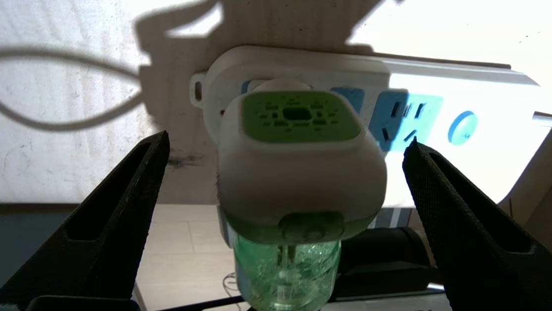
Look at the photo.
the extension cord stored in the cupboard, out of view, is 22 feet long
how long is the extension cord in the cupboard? it's 22 feet long.
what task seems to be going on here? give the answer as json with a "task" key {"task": "moving a white and green device with a see-through green bottle over a power strip, maybe to plug it in or unplug it"}
What depth would a depth sensor at the camera report for the spot at pixel (432, 34)? Reply in plain English. The picture puts the spot at pixel (432, 34) at a depth of 6.9 inches.
Which one's further back, the spot at pixel (400, 73) or the spot at pixel (490, 48)? Reply in plain English. Ranking the spot at pixel (400, 73) and the spot at pixel (490, 48) by depth, the farther comes out as the spot at pixel (490, 48).
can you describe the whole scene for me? two black gripper fingers are on either side of a white device with a green top and a see-through green bottle attached. behind it is a white power strip with blue sockets and a round blue button, lying on a pale surface. shadows and a curved cable shadow fall across the surface.
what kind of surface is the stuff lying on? it's a pale, whitish surface with some faint marks on it.
Distance of the round blue button at (462, 126) from the lens? Reply in plain English. The range from the camera to the round blue button at (462, 126) is 6.8 inches.
Estimate the camera's range to the power strip at (440, 90). Reply in plain English. Looking through the camera, the power strip at (440, 90) is about 6.4 inches away.
